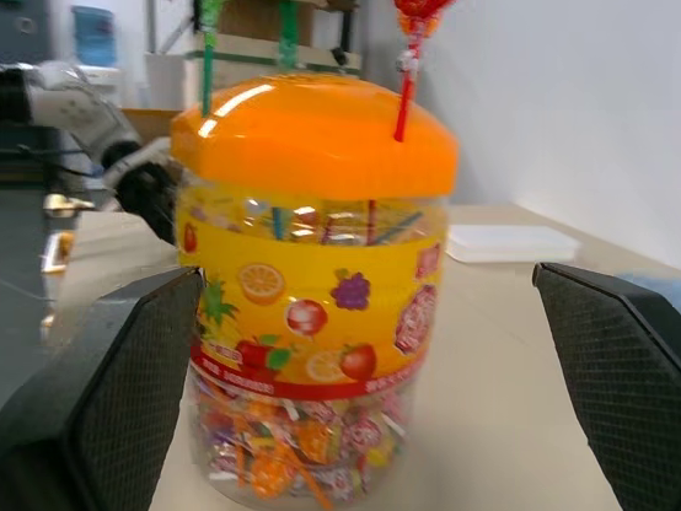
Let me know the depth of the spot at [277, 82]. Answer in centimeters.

Maybe 21.4 centimeters.

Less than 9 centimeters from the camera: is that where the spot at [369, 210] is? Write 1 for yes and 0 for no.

0

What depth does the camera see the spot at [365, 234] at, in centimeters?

The spot at [365, 234] sits about 20.1 centimeters away.

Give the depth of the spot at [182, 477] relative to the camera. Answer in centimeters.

Its depth is about 29.6 centimeters.

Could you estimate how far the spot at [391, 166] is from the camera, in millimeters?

Looks like 193 millimeters.

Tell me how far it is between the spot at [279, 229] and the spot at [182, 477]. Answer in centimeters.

Looks like 19.1 centimeters.

